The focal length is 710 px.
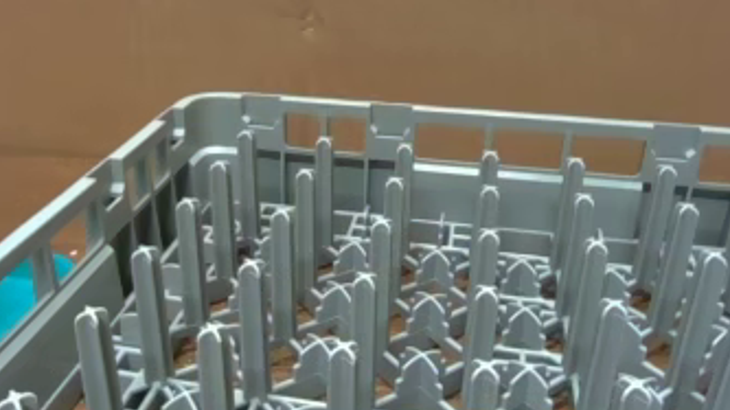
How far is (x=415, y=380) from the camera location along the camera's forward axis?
35.6 cm

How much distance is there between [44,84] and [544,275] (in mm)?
486

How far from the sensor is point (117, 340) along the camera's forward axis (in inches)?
15.13

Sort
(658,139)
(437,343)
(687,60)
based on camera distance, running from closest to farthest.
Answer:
(437,343) < (658,139) < (687,60)

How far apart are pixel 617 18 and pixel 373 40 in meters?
0.187

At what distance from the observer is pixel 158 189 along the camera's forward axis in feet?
1.479

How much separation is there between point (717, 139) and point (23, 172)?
588 millimetres

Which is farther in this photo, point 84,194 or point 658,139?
point 658,139

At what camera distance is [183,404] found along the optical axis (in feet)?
1.121

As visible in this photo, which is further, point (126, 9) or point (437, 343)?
point (126, 9)

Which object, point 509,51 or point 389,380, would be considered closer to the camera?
point 389,380

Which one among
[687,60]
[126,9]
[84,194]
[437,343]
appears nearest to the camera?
[84,194]

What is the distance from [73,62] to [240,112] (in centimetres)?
22.2

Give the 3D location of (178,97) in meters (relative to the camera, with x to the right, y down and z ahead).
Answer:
(-0.170, -0.098, 0.638)

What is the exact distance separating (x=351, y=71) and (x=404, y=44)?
0.050 m

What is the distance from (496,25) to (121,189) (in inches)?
12.61

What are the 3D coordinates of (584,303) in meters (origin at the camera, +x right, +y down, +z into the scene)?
(0.122, 0.055, 0.406)

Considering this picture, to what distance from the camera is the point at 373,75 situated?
1.955ft

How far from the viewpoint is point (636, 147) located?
20.87 inches

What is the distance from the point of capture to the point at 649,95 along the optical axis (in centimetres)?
56.5

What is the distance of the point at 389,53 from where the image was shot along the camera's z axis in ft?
1.925

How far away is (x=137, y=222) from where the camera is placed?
1.402 feet

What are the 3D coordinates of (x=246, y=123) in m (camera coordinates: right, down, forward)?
(-0.089, -0.060, 0.525)
